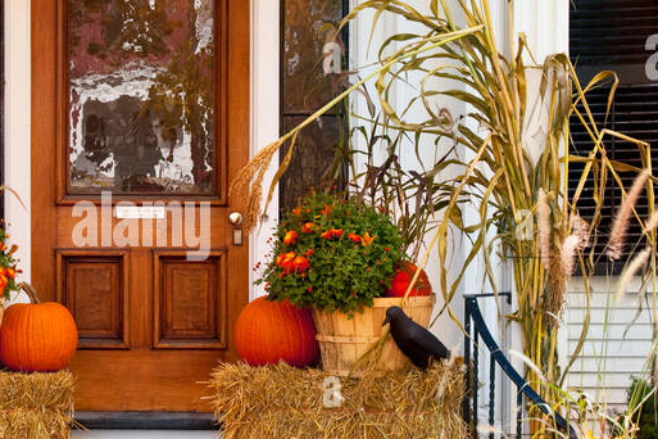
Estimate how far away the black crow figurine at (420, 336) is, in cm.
559.8
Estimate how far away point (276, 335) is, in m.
6.066
